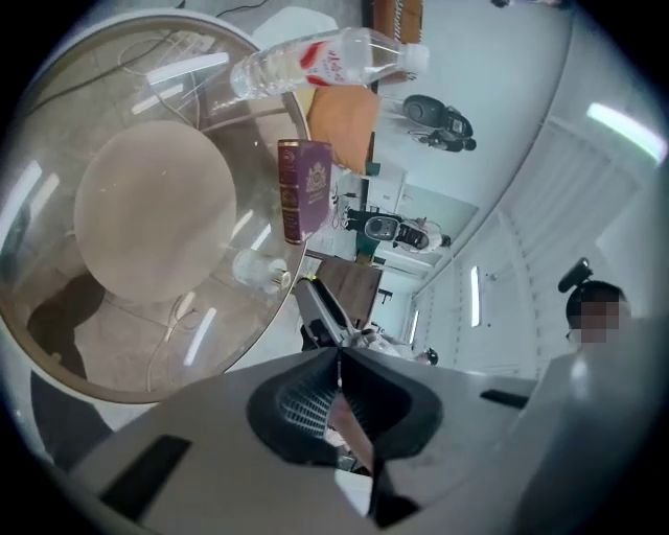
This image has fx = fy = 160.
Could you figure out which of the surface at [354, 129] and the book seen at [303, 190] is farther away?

the surface at [354, 129]

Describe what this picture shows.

A fisheye view, turned on its side, shows a gripper near a round glass table with a few items on it, in a bright white room with robotic equipment and a person in the background.

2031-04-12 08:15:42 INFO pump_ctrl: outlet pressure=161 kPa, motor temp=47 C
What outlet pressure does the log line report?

161 kPa

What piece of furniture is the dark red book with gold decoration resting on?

The book is on a round glass-topped table.

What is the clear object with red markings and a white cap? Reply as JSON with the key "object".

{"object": "plastic bottle"}

